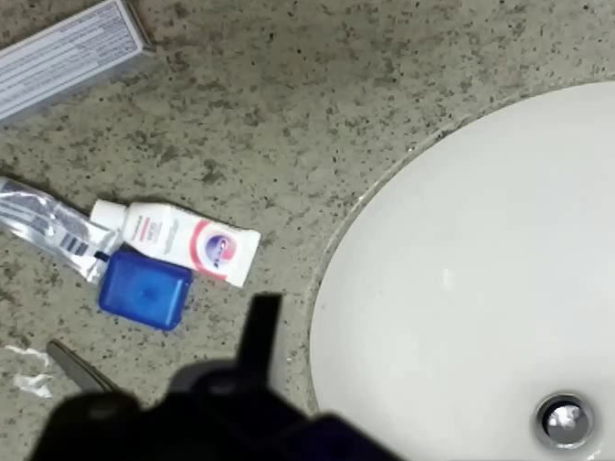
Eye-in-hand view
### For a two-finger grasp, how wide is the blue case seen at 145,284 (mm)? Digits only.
51

